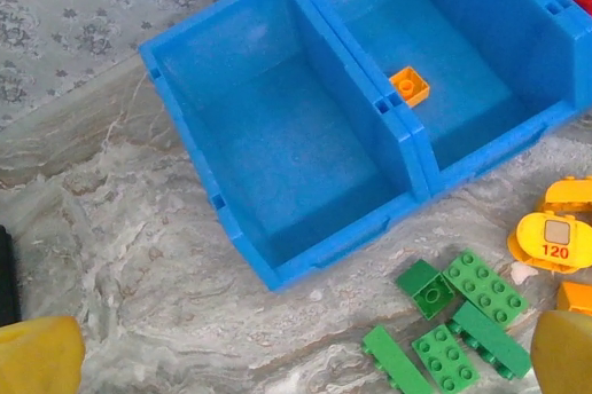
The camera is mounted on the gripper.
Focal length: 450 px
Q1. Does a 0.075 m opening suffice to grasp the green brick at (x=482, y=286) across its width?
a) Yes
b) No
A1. a)

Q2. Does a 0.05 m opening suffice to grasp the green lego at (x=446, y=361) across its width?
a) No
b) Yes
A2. b)

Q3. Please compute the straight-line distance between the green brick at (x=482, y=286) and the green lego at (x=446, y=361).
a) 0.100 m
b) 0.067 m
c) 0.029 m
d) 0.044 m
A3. b)

